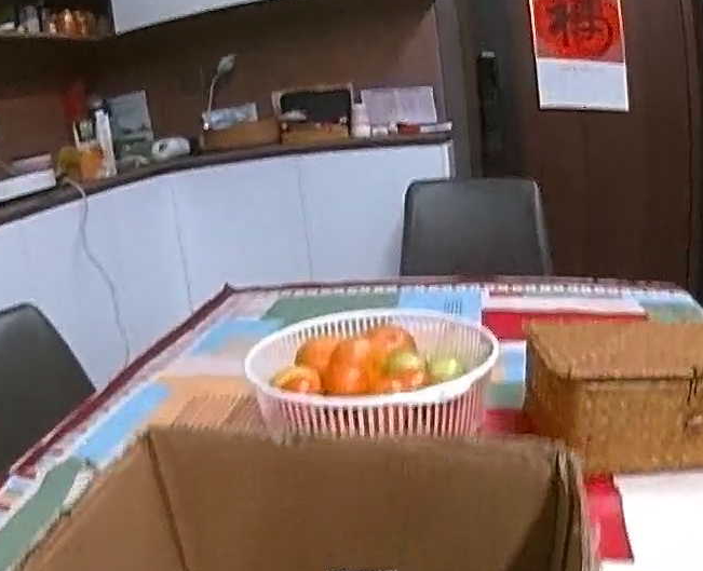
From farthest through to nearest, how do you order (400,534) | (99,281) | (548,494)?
(99,281) > (400,534) > (548,494)

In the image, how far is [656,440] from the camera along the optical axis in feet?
1.747

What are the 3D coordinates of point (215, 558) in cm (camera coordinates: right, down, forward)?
(-8.2, 16.2, 37.0)

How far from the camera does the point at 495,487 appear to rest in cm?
31.2

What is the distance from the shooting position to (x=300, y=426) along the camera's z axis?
592 millimetres

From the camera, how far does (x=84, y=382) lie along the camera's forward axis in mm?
1072

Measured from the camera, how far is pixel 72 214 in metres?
1.615

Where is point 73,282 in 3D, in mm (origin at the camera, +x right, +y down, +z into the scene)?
(-693, -37, 1595)

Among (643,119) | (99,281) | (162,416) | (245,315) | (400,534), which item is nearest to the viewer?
(400,534)

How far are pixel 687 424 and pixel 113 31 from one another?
6.983 feet

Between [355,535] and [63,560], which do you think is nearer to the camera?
[63,560]

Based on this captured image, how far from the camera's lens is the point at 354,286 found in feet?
4.080

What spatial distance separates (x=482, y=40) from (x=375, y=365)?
1974mm

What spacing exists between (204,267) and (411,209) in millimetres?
780

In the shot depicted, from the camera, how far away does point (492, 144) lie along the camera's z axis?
2.418 meters

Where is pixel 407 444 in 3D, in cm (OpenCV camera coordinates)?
(2.8, 7.7, 32.0)

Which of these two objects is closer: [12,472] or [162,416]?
[12,472]

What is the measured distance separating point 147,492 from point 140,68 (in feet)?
7.666

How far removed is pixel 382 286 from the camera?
1221 mm

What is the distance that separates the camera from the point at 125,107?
241.4 cm

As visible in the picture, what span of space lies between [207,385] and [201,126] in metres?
1.762

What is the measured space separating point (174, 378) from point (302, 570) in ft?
1.796

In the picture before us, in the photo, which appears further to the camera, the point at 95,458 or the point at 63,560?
the point at 95,458
